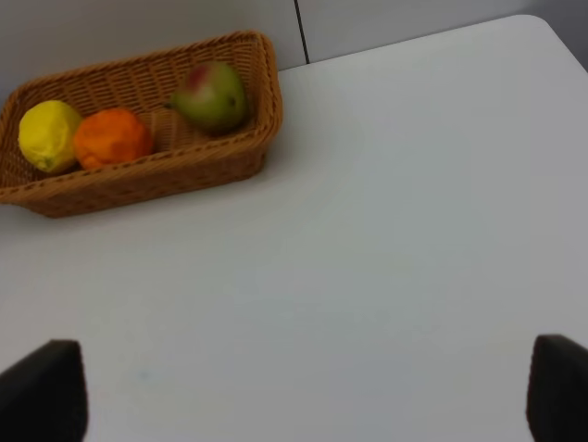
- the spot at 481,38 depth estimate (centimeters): 62.8
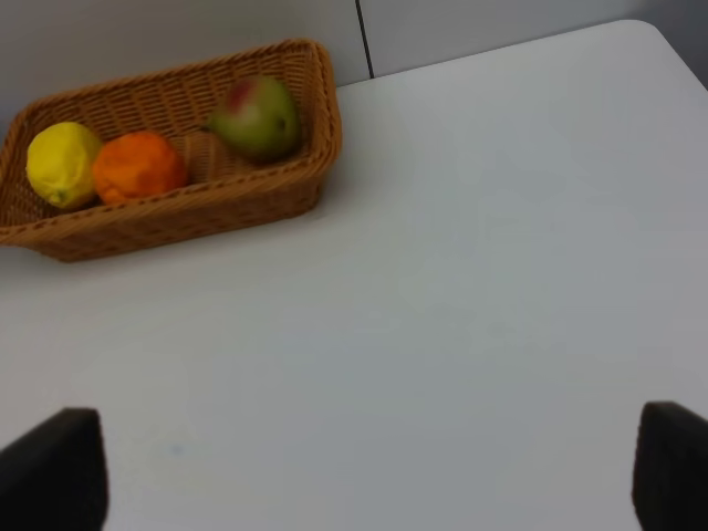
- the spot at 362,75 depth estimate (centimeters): 65.6
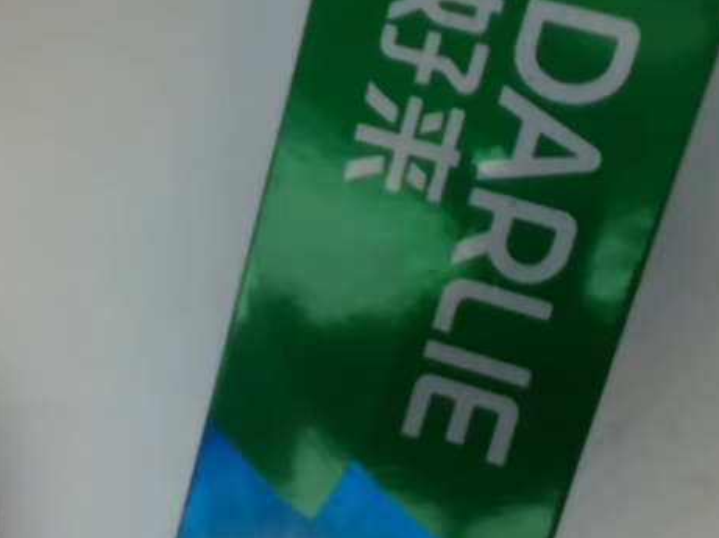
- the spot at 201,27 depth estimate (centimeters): 17.9
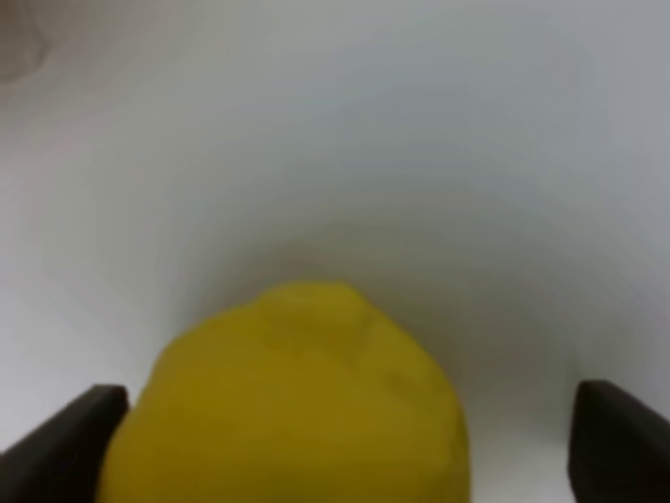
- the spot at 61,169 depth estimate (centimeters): 13.4
